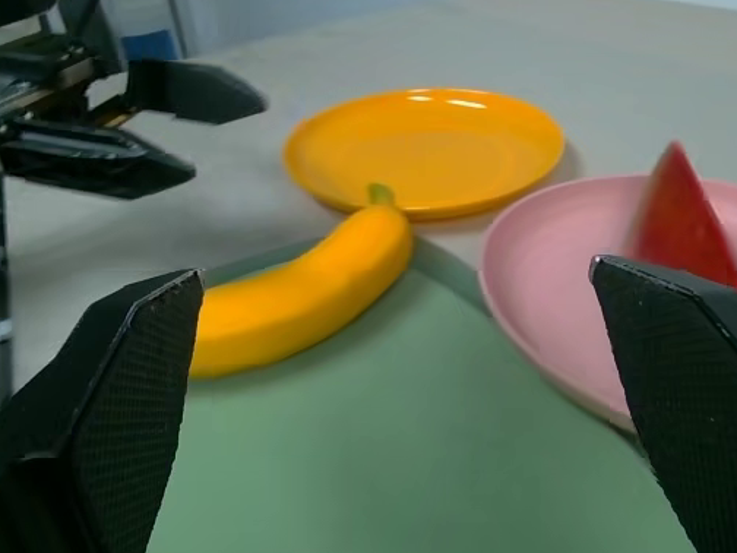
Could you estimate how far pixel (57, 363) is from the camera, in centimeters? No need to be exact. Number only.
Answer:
7
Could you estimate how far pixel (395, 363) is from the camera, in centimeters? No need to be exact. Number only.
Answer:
25
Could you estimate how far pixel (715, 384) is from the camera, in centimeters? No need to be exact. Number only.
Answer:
7
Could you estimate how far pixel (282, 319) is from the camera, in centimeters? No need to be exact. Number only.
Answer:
25
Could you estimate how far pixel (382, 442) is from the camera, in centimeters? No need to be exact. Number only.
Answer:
22
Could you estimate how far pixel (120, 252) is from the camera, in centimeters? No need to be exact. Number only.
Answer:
35
